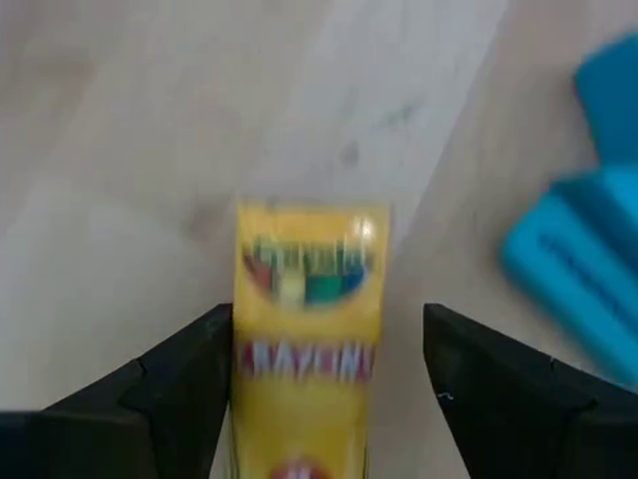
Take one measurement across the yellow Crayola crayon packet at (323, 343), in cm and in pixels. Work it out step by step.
True size ≈ 3.0 cm
Edge pixels: (234, 340), (374, 345)
Size in pixels = sqrt((374 - 234)^2 + (345 - 340)^2) = 140 px
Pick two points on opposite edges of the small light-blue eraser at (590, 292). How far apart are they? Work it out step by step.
True size ≈ 2.1 cm
Edge pixels: (561, 322), (621, 262)
Size in pixels = sqrt((621 - 561)^2 + (322 - 262)^2) = 85 px
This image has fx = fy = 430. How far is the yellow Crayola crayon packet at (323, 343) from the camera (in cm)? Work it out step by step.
Distance from the camera = focal length * true size / size in pixels = 430 * 3.0 / 140 = 9.2 cm
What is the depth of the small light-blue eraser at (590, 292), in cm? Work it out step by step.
Distance from the camera = focal length * true size / size in pixels = 430 * 2.1 / 85 = 10.6 cm
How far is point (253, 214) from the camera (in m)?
0.092
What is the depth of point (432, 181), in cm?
11.3
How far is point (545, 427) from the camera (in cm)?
6.2
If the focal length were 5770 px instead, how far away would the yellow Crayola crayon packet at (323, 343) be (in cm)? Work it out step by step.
Distance from the camera = focal length * true size / size in pixels = 5770 * 3.0 / 140 = 123.6 cm
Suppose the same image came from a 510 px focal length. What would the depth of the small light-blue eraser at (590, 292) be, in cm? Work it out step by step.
Distance from the camera = focal length * true size / size in pixels = 510 * 2.1 / 85 = 12.6 cm
